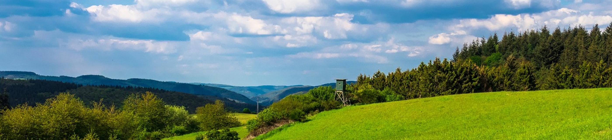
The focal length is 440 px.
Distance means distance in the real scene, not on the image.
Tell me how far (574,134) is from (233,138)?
119 feet

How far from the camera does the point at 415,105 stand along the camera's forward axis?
58844mm

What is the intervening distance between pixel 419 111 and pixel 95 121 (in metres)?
53.5

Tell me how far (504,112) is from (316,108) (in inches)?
1346

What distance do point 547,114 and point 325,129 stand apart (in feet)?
73.3

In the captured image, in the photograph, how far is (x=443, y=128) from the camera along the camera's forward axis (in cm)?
3872

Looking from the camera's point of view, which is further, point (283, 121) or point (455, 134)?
point (283, 121)

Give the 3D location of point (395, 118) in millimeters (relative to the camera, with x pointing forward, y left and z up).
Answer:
(49562, -10052, -5400)

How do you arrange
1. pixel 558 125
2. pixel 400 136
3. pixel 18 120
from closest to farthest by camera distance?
pixel 558 125 → pixel 400 136 → pixel 18 120

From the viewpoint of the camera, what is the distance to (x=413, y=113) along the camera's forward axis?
51.7 m

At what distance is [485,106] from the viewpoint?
1930 inches

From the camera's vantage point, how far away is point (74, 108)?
2763 inches

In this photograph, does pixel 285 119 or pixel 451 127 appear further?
pixel 285 119

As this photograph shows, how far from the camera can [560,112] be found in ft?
129

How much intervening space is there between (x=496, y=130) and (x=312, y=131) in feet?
77.0

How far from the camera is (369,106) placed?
221ft

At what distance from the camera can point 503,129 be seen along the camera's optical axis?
3206cm

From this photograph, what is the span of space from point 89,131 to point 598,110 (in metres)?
69.1

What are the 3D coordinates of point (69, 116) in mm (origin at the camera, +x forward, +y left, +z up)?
(67812, 36203, -7220)

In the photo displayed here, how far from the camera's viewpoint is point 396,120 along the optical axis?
47.8 m

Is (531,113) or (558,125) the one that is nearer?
(558,125)

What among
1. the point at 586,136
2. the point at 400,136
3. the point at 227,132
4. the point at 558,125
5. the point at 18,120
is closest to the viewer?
the point at 586,136

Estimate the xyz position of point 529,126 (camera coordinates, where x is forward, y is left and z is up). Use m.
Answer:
(31.64, -16.02, -4.07)
